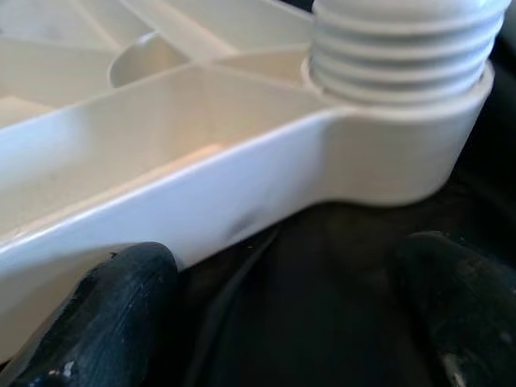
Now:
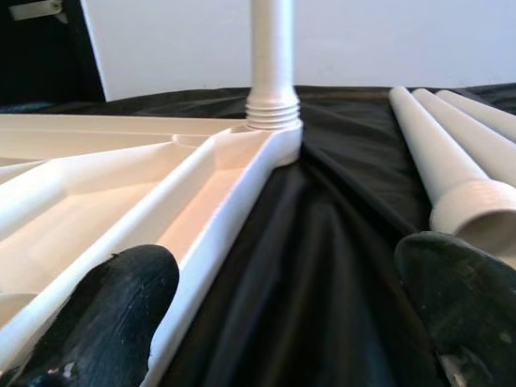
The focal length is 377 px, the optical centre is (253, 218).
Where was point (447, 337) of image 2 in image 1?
on the gripper
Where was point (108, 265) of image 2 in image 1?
on the gripper
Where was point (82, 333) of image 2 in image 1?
on the gripper
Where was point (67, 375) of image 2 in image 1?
on the gripper
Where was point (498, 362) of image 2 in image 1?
on the gripper
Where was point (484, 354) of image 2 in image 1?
on the gripper
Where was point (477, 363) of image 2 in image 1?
on the gripper
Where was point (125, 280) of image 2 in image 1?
on the gripper
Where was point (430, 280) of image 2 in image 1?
on the gripper
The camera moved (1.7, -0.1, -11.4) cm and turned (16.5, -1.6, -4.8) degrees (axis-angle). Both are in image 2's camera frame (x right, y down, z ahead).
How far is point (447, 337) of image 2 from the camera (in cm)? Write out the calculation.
In image 1: it moves with the camera, so can't triangulate
Depth ≈ 7.7 cm
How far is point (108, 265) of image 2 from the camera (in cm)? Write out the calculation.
In image 1: it moves with the camera, so can't triangulate
Depth ≈ 7.9 cm
